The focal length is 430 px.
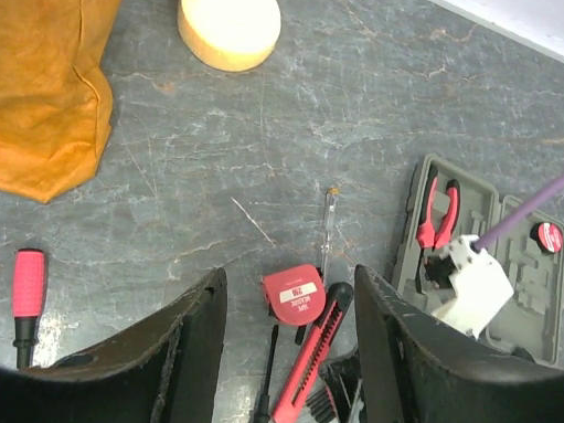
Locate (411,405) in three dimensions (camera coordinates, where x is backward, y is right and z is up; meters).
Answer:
(-0.076, 0.023, -0.035)

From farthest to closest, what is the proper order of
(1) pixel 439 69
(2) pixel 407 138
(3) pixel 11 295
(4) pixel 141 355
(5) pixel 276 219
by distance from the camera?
(1) pixel 439 69 > (2) pixel 407 138 > (5) pixel 276 219 > (3) pixel 11 295 > (4) pixel 141 355

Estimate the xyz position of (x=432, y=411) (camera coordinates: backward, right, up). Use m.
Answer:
(-0.064, 0.023, -0.030)

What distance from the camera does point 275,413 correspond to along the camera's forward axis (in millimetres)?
405

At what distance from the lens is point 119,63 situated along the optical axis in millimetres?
448

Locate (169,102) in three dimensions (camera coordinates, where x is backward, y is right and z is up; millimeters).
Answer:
(-456, -117, 113)

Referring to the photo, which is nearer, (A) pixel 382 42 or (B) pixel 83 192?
(B) pixel 83 192

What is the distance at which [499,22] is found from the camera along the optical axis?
2.234ft

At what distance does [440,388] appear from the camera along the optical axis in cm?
6.0

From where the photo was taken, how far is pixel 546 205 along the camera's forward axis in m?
0.620

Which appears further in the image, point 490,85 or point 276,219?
point 490,85

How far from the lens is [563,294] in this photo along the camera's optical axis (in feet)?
1.875

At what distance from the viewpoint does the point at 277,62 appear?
1.689 feet

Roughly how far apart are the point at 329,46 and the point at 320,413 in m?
0.428

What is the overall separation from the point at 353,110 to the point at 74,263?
0.355m

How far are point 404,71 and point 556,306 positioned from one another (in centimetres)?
37.6

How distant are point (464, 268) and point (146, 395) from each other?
271mm

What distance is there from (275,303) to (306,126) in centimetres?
21.0

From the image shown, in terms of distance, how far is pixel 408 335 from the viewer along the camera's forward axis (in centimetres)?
8.6

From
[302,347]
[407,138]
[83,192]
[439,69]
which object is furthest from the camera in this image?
[439,69]

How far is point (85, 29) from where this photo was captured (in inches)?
13.35

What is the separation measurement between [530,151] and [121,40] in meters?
0.574

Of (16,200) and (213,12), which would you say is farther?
(213,12)
